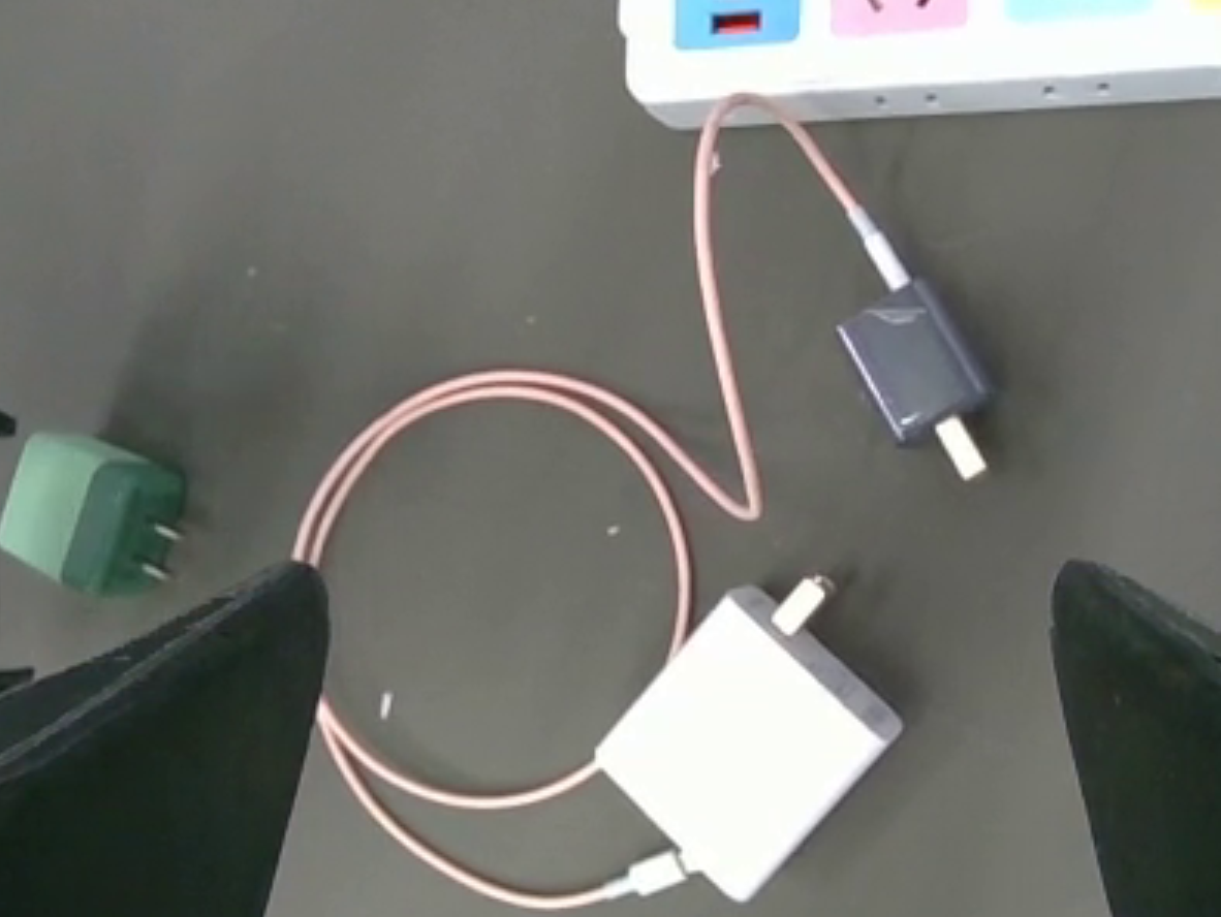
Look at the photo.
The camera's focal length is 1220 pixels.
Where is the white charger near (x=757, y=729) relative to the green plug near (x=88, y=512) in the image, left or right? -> Right
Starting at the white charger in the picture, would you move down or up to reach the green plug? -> Up
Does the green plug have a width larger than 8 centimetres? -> Nope
